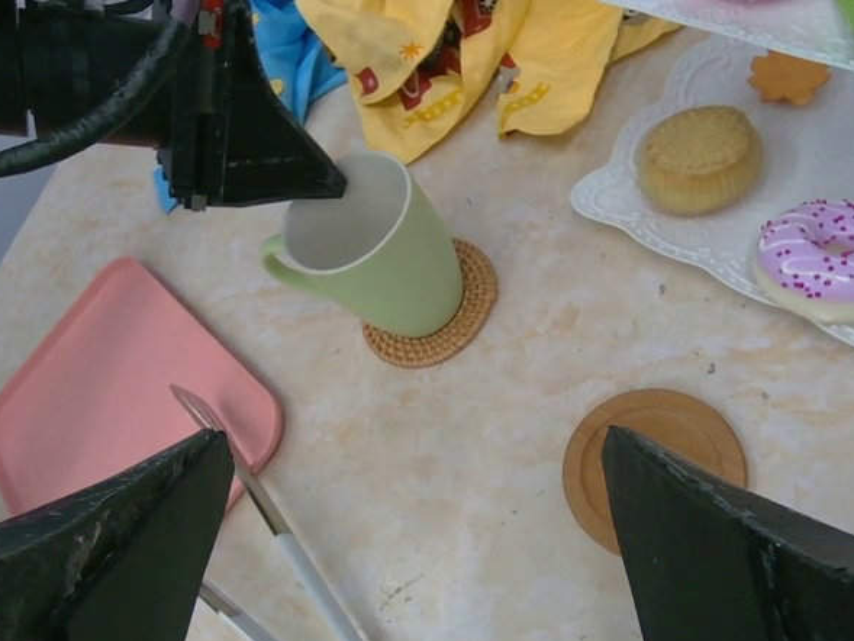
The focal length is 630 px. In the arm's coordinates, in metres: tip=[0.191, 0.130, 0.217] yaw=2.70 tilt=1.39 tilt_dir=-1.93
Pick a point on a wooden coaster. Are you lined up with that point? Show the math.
Wooden coaster: pixel (664, 414)
Where the gripper would land if lowered straight down: (594, 574)
Gap right in the picture ≈ 0.048 m
Gap up in the picture ≈ 0.076 m
Picture right, in the arm's axes = (cos(yaw), sin(yaw)) = (cos(2.70), sin(2.70)) = (-0.904, 0.427)
Picture up, in the arm's axes = (-sin(yaw), cos(yaw)) = (-0.427, -0.904)
Move = gap right × picture right + gap up × picture up = 0.048 × (-0.904, 0.427) + 0.076 × (-0.427, -0.904) = (-0.076, -0.048) m
Goal = tip + move = (0.191, 0.130) + (-0.076, -0.048) = (0.115, 0.082) m
Distance to move = √((-0.076)² + (-0.048)²) = 0.090 m
Lined up (within 0.02 m)? 0.090 ≥ 0.02, so no
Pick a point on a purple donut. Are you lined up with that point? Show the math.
Purple donut: pixel (840, 254)
Where the gripper would land if lowered straight down: (594, 574)
Gap right in the picture ≈ 0.138 m
Gap up in the picture ≈ 0.122 m
Picture right, in the arm's axes = (cos(yaw), sin(yaw)) = (cos(2.70), sin(2.70)) = (-0.904, 0.427)
Picture up, in the arm's axes = (-sin(yaw), cos(yaw)) = (-0.427, -0.904)
Move = gap right × picture right + gap up × picture up = 0.138 × (-0.904, 0.427) + 0.122 × (-0.427, -0.904) = (-0.177, -0.051) m
Goal = tip + move = (0.191, 0.130) + (-0.177, -0.051) = (0.014, 0.079) m
Distance to move = √((-0.177)² + (-0.051)²) = 0.184 m
Lined up (within 0.02 m)? 0.184 ≥ 0.02, so no
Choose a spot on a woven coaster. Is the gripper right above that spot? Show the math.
Woven coaster: pixel (403, 351)
Where the gripper would land if lowered straight down: (594, 574)
Gap right in the picture ≈ -0.106 m
Gap up in the picture ≈ 0.149 m
Picture right, in the arm's axes = (cos(yaw), sin(yaw)) = (cos(2.70), sin(2.70)) = (-0.904, 0.427)
Picture up, in the arm's axes = (-sin(yaw), cos(yaw)) = (-0.427, -0.904)
Move = gap right × picture right + gap up × picture up = -0.106 × (-0.904, 0.427) + 0.149 × (-0.427, -0.904) = (0.032, -0.180) m
Goal = tip + move = (0.191, 0.130) + (0.032, -0.180) = (0.223, -0.050) m
Distance to move = √(0.032² + (-0.180)²) = 0.183 m
Lined up (within 0.02 m)? 0.183 ≥ 0.02, so no
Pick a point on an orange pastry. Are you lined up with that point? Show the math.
Orange pastry: pixel (788, 79)
Where the gripper would land if lowered straight down: (594, 574)
Gap right in the picture ≈ 0.154 m
Gap up in the picture ≈ 0.263 m
Picture right, in the arm's axes = (cos(yaw), sin(yaw)) = (cos(2.70), sin(2.70)) = (-0.904, 0.427)
Picture up, in the arm's axes = (-sin(yaw), cos(yaw)) = (-0.427, -0.904)
Move = gap right × picture right + gap up × picture up = 0.154 × (-0.904, 0.427) + 0.263 × (-0.427, -0.904) = (-0.252, -0.172) m
Goal = tip + move = (0.191, 0.130) + (-0.252, -0.172) = (-0.061, -0.042) m
Distance to move = √((-0.252)² + (-0.172)²) = 0.305 m
Lined up (within 0.02 m)? 0.305 ≥ 0.02, so no
